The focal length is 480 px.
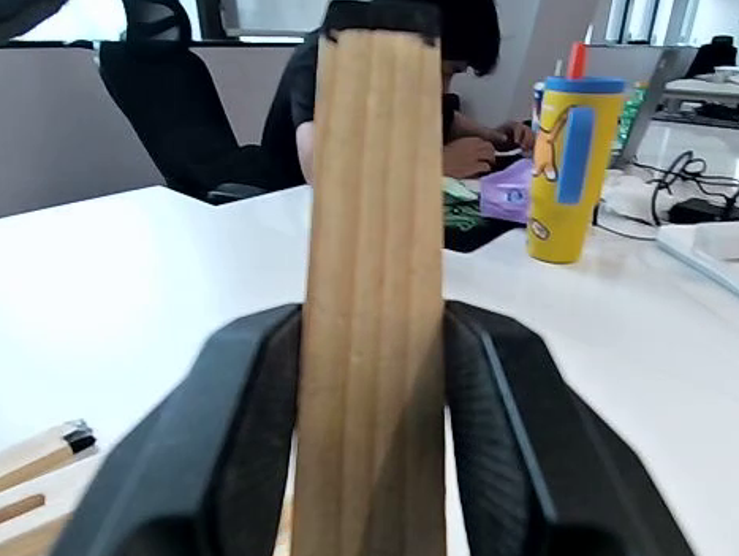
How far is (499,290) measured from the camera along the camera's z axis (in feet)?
1.727

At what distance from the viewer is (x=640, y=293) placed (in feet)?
1.748

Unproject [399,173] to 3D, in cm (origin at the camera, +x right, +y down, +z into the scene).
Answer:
(0.7, -2.3, 10.6)

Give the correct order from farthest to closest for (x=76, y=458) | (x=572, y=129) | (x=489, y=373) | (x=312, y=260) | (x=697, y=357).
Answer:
1. (x=572, y=129)
2. (x=697, y=357)
3. (x=76, y=458)
4. (x=312, y=260)
5. (x=489, y=373)

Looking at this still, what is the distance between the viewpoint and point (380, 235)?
3.90 inches

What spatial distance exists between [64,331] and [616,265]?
0.610m

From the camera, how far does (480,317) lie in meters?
0.083

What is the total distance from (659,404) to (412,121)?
34.9cm

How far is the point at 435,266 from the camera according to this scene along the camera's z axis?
3.78 inches

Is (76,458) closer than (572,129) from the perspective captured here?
Yes

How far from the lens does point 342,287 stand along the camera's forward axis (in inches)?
3.65

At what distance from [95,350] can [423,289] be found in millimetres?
397

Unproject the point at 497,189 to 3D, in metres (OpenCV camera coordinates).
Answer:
(0.191, -0.131, 0.728)

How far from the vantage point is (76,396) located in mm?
348

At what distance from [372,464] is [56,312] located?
477 millimetres

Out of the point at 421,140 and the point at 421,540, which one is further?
the point at 421,140

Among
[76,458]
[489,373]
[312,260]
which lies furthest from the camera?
[76,458]

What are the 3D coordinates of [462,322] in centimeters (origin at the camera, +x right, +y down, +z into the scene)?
(1.6, 0.8, 8.2)

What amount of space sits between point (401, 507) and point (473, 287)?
465 millimetres

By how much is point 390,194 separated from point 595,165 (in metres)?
0.515

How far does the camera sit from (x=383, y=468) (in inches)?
3.29

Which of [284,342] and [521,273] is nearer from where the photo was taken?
[284,342]

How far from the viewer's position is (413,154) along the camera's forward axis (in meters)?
0.108
